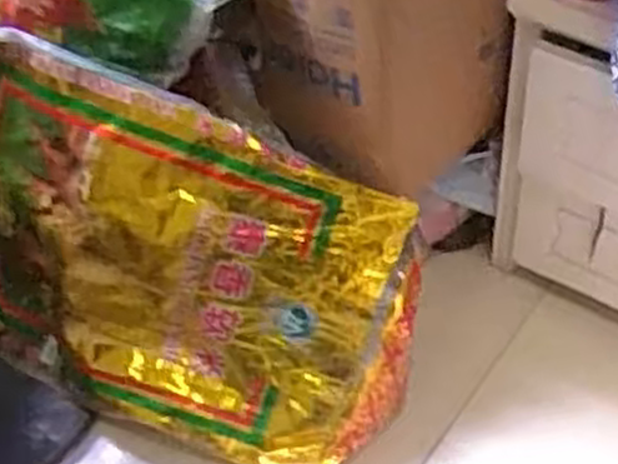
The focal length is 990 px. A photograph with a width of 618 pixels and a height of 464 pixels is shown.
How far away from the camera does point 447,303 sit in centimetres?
139.8

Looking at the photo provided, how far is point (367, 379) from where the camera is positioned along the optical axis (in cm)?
123.0

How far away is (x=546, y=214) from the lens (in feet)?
4.154

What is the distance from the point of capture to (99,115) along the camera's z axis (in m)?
1.209

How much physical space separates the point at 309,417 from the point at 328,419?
27mm

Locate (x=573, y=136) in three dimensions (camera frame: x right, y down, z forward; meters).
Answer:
(0.309, -0.111, 1.146)

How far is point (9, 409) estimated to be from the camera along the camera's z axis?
1376mm

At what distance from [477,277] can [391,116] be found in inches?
11.16

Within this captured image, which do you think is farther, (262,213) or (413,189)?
(413,189)

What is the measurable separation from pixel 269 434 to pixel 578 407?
404mm

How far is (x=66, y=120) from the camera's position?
48.33 inches

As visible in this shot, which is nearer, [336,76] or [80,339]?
[336,76]

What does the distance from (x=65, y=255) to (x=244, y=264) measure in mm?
231

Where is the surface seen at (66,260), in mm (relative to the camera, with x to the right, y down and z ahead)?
(-305, 37, 1272)

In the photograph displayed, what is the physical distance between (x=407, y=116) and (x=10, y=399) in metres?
0.663

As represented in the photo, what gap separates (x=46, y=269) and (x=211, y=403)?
28.6cm

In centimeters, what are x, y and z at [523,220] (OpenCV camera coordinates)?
(28.6, -1.5, 130.6)

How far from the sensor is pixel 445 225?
1353 mm

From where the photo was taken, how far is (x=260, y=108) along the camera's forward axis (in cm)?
145.7

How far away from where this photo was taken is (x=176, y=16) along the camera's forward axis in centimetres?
116.9
